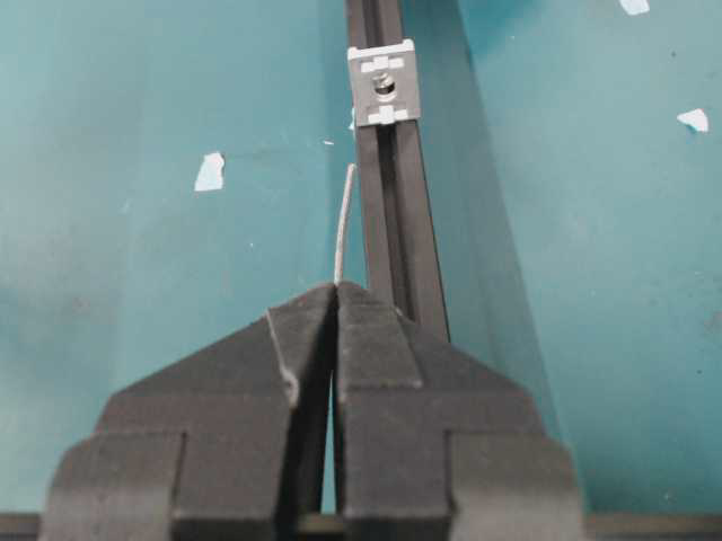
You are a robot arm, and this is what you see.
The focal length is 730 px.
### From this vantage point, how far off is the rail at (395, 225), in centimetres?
Its depth is about 21.2 cm.

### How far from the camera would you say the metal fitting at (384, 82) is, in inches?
It's about 8.5 in away.

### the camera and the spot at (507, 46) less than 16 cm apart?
No.

